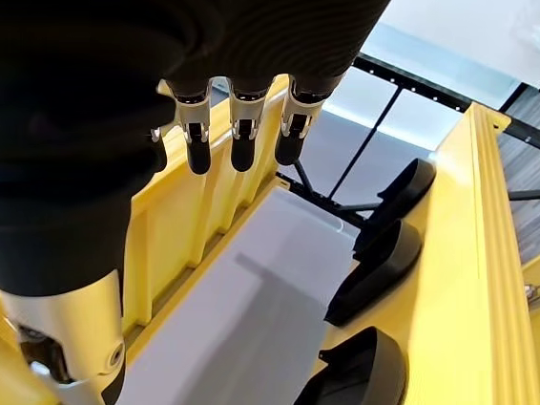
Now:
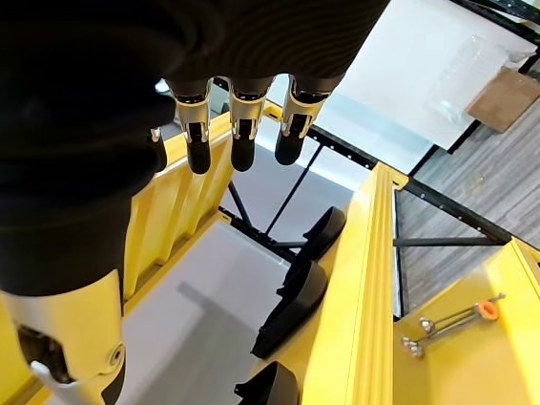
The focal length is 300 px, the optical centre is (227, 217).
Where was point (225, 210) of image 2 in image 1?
[283, 176]
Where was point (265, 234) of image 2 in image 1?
[328, 198]
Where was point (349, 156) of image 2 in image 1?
[435, 97]
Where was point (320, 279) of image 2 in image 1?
[413, 239]
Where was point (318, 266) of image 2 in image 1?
[409, 226]
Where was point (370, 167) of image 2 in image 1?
[462, 109]
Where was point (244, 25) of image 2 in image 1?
on the gripper
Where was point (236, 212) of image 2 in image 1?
[295, 177]
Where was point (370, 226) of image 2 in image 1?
[477, 174]
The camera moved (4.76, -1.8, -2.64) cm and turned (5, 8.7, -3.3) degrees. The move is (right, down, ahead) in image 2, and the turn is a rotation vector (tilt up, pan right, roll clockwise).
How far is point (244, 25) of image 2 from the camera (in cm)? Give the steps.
Same point in image 1: it moves with the camera, so can't triangulate
Estimated depth ≈ 6.9 cm
